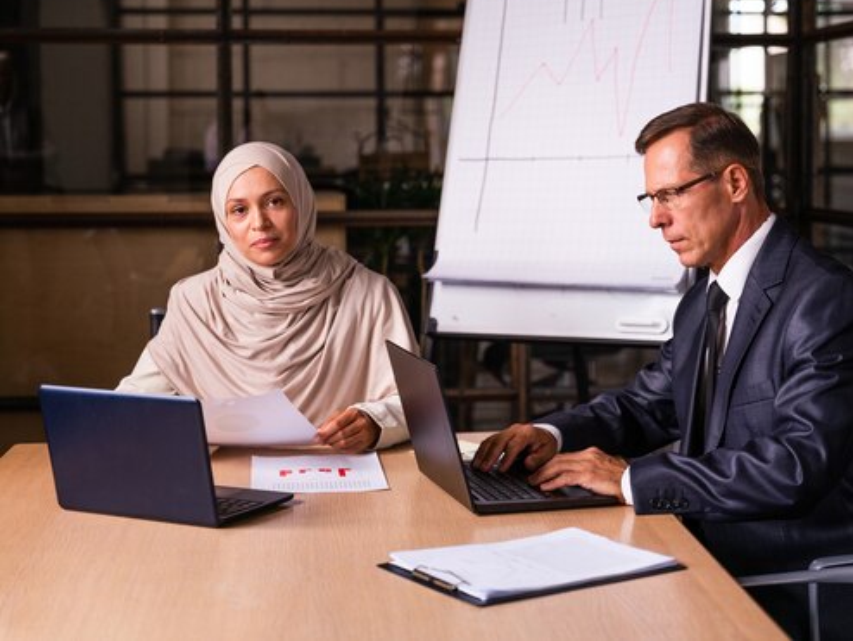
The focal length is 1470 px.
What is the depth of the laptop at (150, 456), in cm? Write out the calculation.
Opposite edges: (51, 468), (293, 494)
Real size ≈ 33.6 cm
Size in the image = √((293 − 51)² + (494 − 468)²) = 243 px
Distance from the camera = focal length × real size ÷ size in the image = 1470 × 33.6 ÷ 243 = 203.3 cm
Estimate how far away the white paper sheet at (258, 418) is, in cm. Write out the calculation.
Opposite edges: (204, 427), (315, 427)
Real size ≈ 18.1 cm
Size in the image = 315 − 204 = 111 px
Distance from the camera = focal length × real size ÷ size in the image = 1470 × 18.1 ÷ 111 = 239.7 cm
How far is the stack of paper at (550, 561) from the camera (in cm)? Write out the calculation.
Opposite edges: (382, 563), (680, 568)
Real size ≈ 36.1 cm
Size in the image = √((680 − 382)² + (568 − 563)²) = 298 px
Distance from the camera = focal length × real size ÷ size in the image = 1470 × 36.1 ÷ 298 = 178.1 cm
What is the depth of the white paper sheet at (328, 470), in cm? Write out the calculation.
Opposite edges: (250, 475), (385, 473)
Real size ≈ 21.7 cm
Size in the image = √((385 − 250)² + (475 − 473)²) = 135 px
Distance from the camera = focal length × real size ÷ size in the image = 1470 × 21.7 ÷ 135 = 236.3 cm
